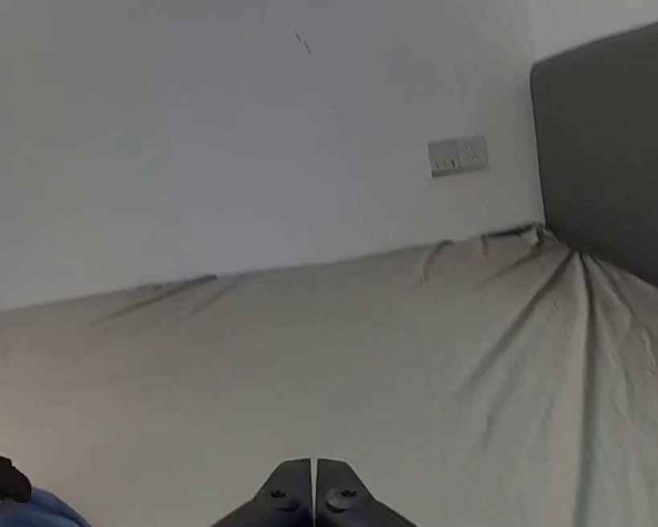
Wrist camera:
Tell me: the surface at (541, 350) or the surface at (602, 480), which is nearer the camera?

The surface at (602, 480)

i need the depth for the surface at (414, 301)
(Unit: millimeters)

943 mm

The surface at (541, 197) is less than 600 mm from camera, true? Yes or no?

No

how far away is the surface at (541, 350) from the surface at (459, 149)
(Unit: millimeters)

794 mm

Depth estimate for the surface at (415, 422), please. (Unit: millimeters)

551 mm

